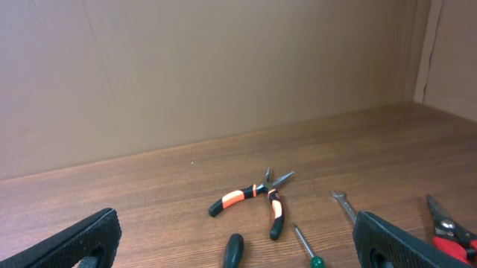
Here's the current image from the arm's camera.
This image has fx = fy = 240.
Check whether the orange-and-black tool handle located at [273, 197] lies right of the TCP.
A) Yes B) No
Answer:
A
Operator question: is the small wrench to the gripper's left in this view?
A) No B) Yes
Answer:
A
Along the gripper's pointing direction, how far is the fingertip plane from the orange-and-black tool handle located at [273, 197]?
A) 15.3 cm B) 33.1 cm C) 22.5 cm D) 10.4 cm
Answer:
C
How far from the camera would you say the small wrench is?
A) 37.2 cm B) 80.6 cm C) 174.3 cm D) 17.2 cm
Answer:
A
